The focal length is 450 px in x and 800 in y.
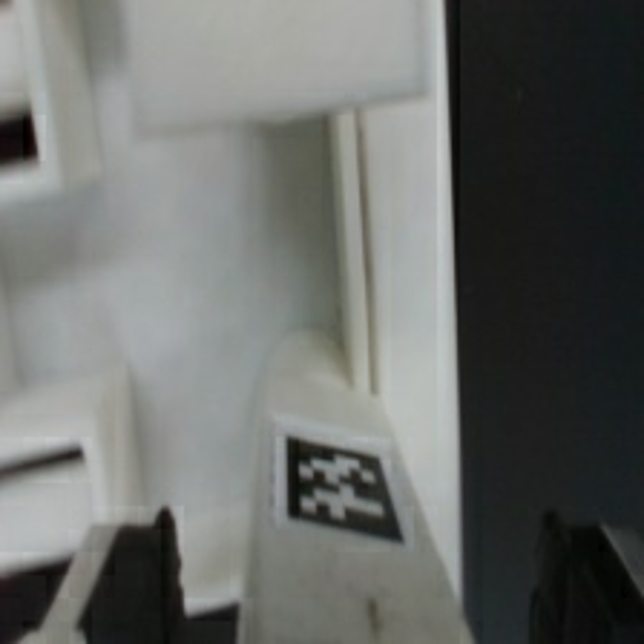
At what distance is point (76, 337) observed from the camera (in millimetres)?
132

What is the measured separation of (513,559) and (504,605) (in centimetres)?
1.0

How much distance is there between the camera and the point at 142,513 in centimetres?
13.6

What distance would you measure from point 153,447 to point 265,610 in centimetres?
8.9

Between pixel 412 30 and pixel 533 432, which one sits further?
pixel 533 432

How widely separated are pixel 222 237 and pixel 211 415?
31mm

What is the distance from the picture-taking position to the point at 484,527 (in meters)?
0.156

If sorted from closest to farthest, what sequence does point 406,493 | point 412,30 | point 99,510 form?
point 412,30, point 406,493, point 99,510

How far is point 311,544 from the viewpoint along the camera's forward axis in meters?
0.072

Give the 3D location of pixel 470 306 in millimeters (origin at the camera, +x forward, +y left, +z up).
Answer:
(144, -46, 2)

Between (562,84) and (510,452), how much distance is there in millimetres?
68

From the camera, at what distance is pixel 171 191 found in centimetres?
12.9

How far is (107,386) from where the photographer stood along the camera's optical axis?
4.84 inches

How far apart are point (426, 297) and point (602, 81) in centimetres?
7.5

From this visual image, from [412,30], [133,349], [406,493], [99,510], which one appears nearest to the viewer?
[412,30]

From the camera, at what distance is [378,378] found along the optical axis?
0.115 m

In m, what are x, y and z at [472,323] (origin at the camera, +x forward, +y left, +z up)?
(0.145, -0.047, -0.001)

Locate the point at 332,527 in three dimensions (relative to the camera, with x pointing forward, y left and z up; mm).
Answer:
(76, -1, -20)

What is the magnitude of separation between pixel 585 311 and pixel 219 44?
14.1cm

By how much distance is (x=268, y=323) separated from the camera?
13.7 centimetres

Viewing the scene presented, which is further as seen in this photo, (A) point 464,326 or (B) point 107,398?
(A) point 464,326

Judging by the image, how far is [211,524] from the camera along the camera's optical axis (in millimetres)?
138

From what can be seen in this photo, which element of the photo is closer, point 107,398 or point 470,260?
point 107,398
